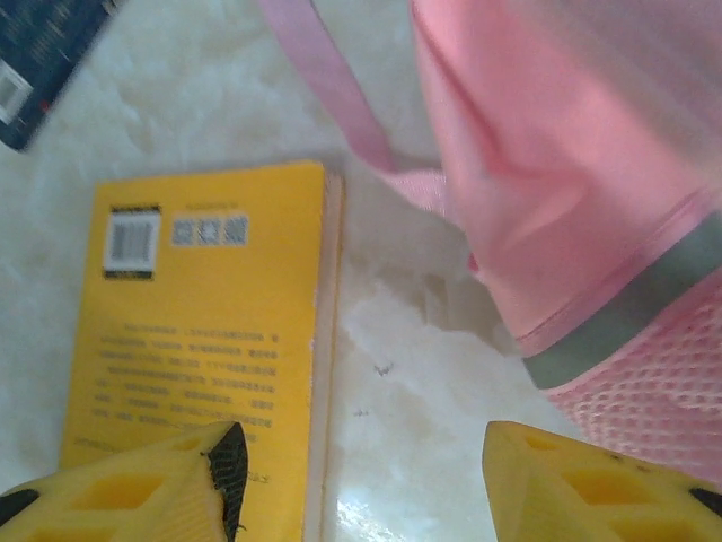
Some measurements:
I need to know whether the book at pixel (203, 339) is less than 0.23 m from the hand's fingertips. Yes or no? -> yes
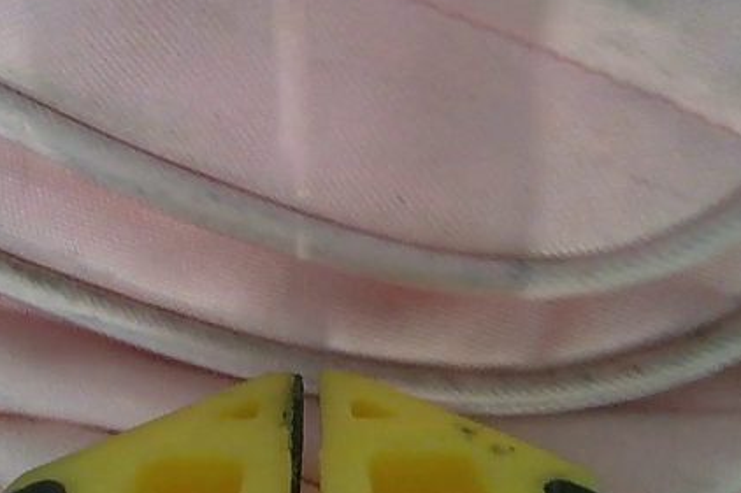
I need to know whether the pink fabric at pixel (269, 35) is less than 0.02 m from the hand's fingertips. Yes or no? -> no
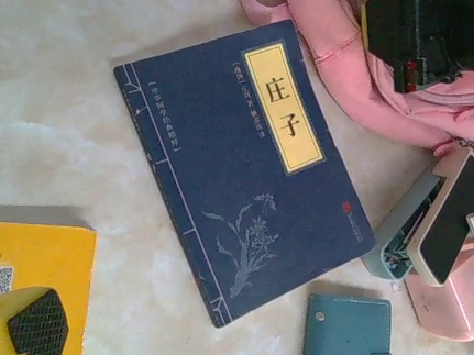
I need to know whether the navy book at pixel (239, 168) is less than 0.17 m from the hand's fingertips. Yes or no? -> no
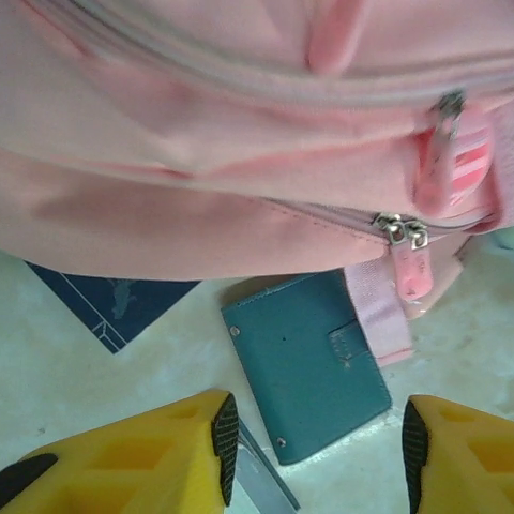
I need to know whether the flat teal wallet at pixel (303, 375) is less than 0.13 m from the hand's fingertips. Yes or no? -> no
